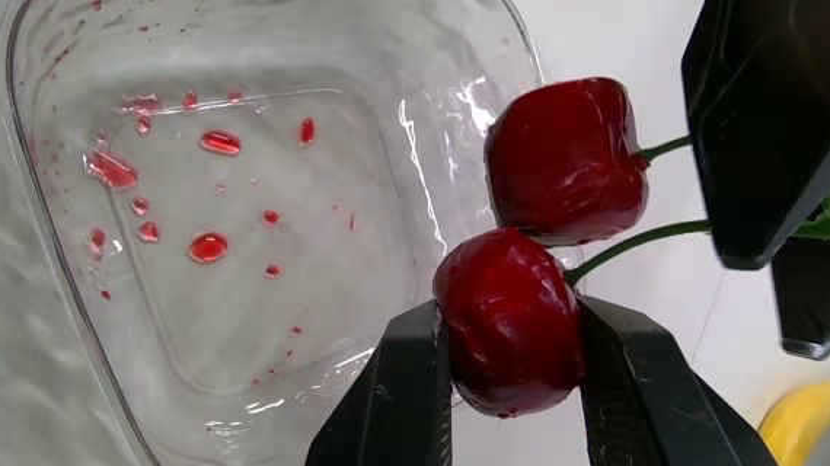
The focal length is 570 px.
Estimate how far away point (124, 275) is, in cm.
18.2
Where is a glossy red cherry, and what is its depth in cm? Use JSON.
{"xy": [510, 307], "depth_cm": 8.7}
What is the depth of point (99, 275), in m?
0.178
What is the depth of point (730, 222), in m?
0.088
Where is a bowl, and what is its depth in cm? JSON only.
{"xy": [248, 137], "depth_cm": 20.5}
